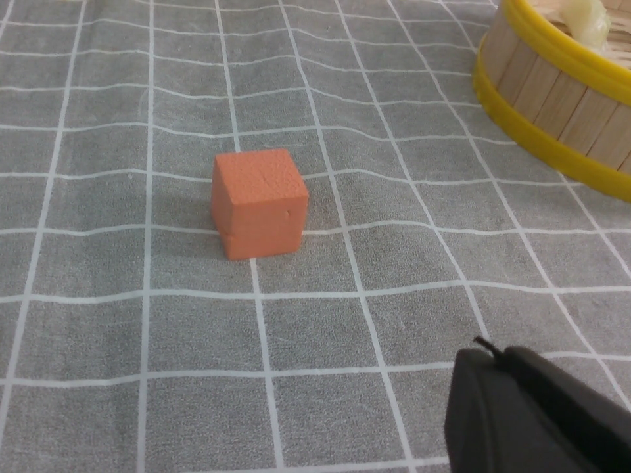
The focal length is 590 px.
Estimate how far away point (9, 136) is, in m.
0.310
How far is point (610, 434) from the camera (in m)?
0.087
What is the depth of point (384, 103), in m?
0.380
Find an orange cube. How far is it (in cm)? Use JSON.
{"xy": [258, 189], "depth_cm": 25.4}
